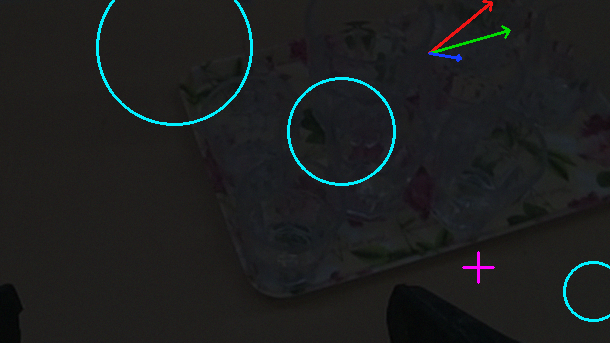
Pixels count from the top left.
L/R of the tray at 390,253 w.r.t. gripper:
right
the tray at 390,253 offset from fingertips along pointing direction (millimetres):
186
